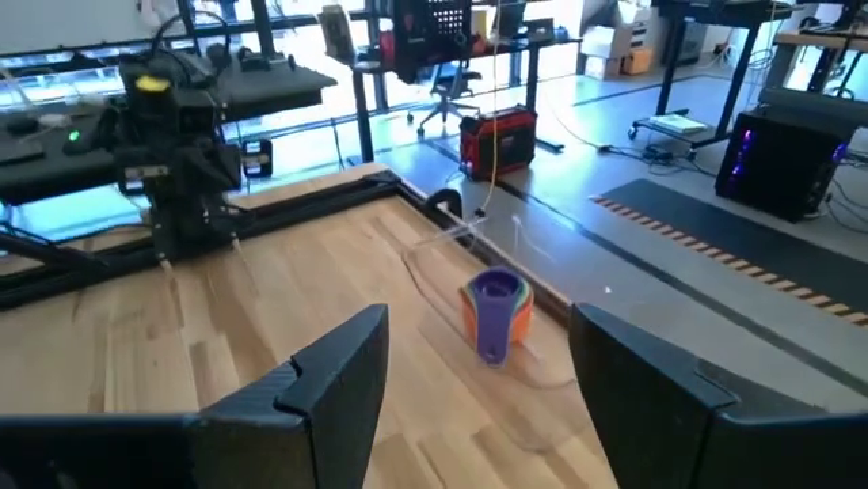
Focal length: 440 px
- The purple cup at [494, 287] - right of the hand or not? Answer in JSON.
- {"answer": true}
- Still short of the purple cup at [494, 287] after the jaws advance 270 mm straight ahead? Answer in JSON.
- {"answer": true}
